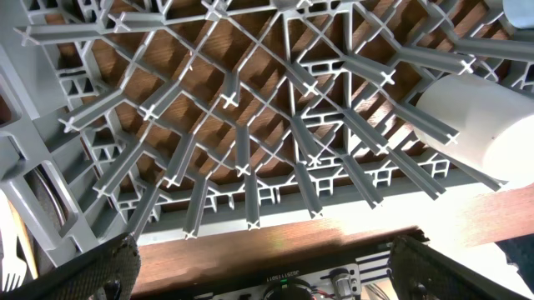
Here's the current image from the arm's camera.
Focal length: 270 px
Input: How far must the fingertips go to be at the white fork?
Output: roughly 40.3 centimetres
